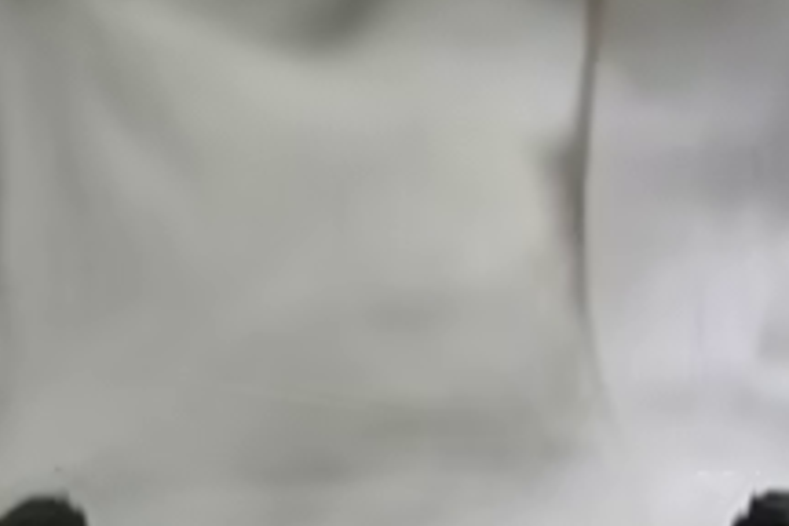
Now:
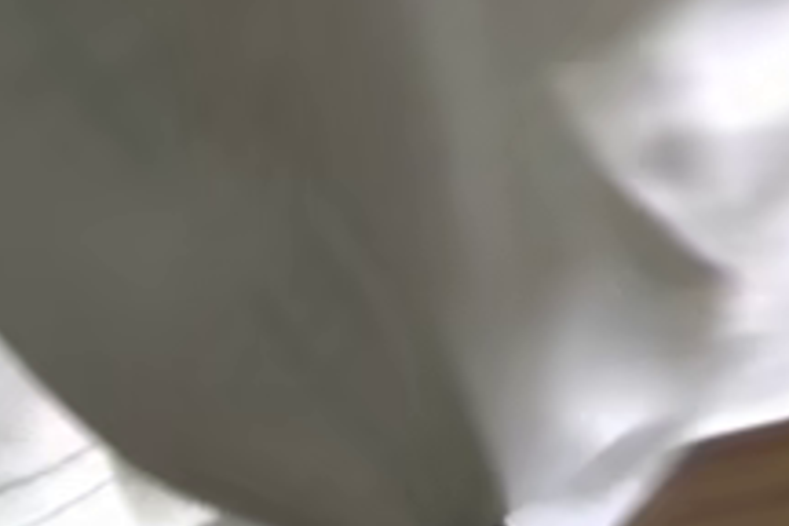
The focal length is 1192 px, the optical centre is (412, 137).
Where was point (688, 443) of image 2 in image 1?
out of view
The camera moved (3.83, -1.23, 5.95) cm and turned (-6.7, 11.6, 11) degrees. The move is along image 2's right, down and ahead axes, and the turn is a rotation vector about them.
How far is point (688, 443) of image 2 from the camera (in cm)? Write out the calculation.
Same point in image 1: out of view, so can't triangulate
Estimated depth ≈ 17.6 cm
